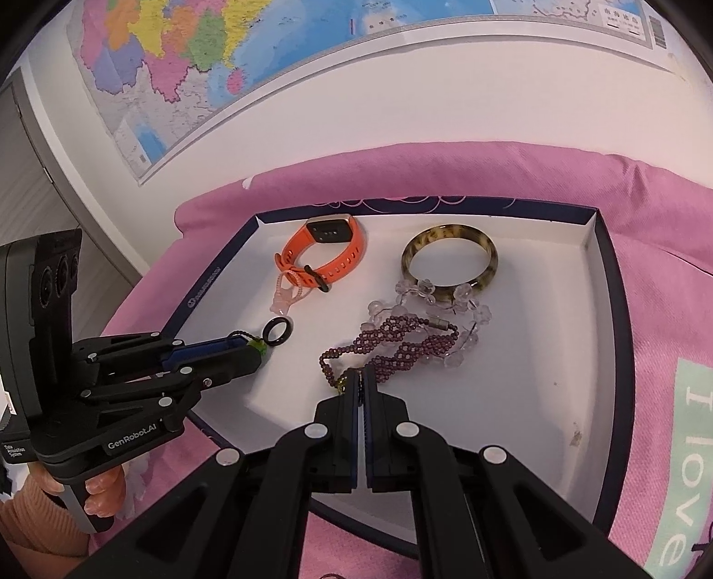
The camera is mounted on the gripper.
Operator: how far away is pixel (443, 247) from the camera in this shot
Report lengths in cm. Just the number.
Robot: 18.2
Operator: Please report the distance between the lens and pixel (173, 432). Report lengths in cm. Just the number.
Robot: 9.7
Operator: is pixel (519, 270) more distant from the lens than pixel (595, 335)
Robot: yep
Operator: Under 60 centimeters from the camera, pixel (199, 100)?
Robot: yep
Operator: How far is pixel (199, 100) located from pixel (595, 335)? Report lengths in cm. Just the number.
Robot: 47.7
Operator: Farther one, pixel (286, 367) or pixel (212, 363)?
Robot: pixel (286, 367)
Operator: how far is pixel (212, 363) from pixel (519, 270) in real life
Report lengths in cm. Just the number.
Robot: 18.6
